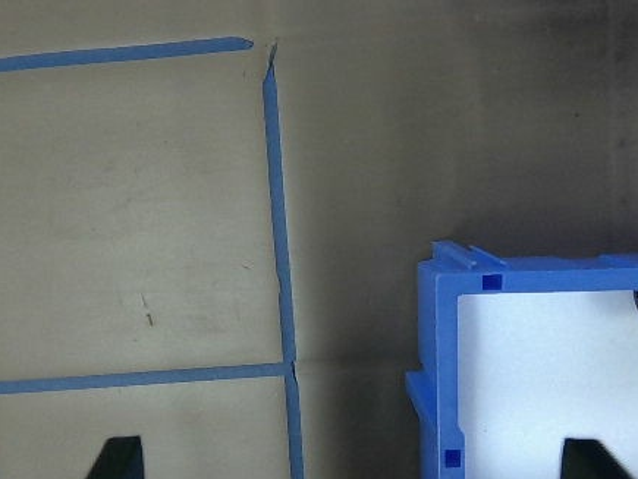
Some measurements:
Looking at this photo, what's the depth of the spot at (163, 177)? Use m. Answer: 0.484
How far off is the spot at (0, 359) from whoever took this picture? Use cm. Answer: 49.9
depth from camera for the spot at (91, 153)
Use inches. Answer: 19.0
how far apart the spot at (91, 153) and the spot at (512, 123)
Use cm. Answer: 30.0
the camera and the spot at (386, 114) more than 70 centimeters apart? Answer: no
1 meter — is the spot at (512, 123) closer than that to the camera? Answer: yes
